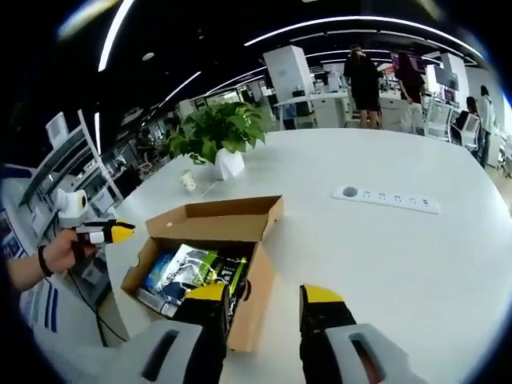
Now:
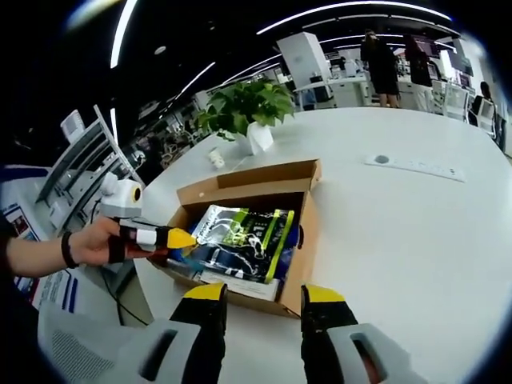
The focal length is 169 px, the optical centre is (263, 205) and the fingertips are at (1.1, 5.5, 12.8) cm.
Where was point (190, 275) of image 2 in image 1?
[158, 307]
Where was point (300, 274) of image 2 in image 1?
[246, 325]
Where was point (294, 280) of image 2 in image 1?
[239, 328]
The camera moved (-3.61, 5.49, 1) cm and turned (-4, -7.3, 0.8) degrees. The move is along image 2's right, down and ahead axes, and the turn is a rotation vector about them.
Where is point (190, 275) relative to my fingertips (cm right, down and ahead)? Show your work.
Same point in image 1: (158, 307)
Lens distortion: too large to triangulate
Depth ≈ 25.6 cm
Right of the camera ≈ -12.6 cm
Down from the camera ≈ 12.1 cm
From the fingertips = (right, down, depth) - fingertips = (-12.6, 12.1, 25.6) - (1.1, 5.5, 12.8) = (-13.7, 6.6, 12.8) cm
Between the fingers? no
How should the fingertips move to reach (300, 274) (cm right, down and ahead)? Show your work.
Same point in image 1: (246, 325)
Lens distortion: too large to triangulate
Depth ≈ 17.6 cm
Right of the camera ≈ 4.2 cm
Down from the camera ≈ 7.6 cm
From the fingertips = (right, down, depth) - fingertips = (4.2, 7.6, 17.6) - (1.1, 5.5, 12.8) = (3.1, 2.1, 4.8) cm
Between the fingers? no
